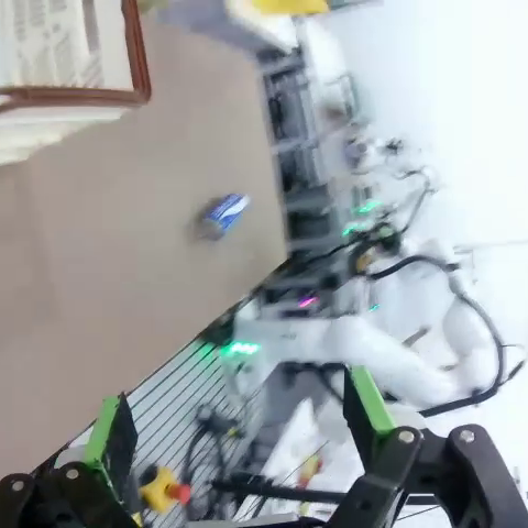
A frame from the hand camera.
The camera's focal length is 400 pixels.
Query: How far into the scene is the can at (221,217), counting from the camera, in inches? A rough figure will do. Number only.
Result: 29
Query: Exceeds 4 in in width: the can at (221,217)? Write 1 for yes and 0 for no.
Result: 0
